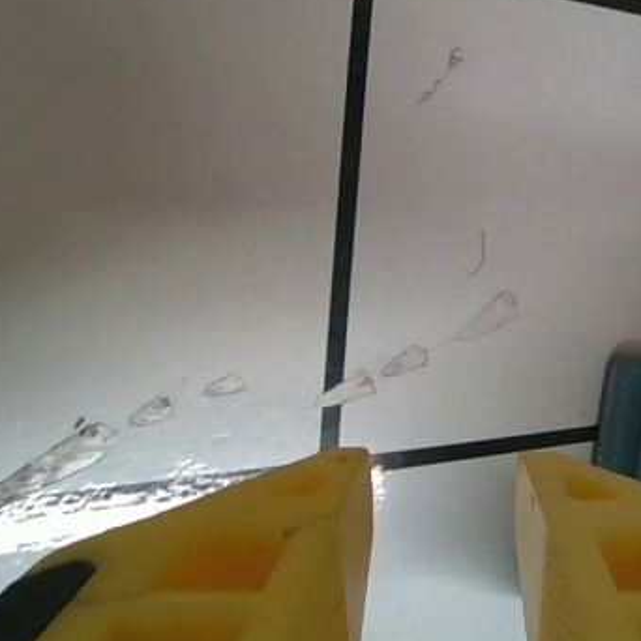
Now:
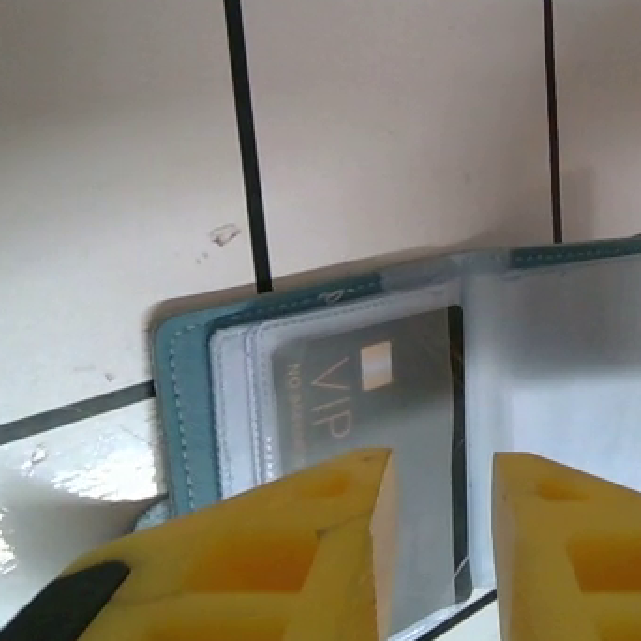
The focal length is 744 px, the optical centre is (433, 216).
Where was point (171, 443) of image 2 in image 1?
hidden
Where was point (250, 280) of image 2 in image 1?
out of view
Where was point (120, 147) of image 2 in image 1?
[634, 218]
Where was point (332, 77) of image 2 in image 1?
out of view
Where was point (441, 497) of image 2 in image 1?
out of view
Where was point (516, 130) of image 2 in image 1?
out of view
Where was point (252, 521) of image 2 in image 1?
on the gripper
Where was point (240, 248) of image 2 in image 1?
out of view
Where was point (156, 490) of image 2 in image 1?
hidden
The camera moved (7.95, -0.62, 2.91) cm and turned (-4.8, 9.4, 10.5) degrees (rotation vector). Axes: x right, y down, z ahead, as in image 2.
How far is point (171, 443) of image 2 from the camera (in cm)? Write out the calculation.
In image 1: hidden, so can't triangulate
Estimated depth ≈ 15.7 cm
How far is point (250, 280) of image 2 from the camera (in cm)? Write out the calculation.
In image 1: out of view, so can't triangulate
Estimated depth ≈ 17.0 cm
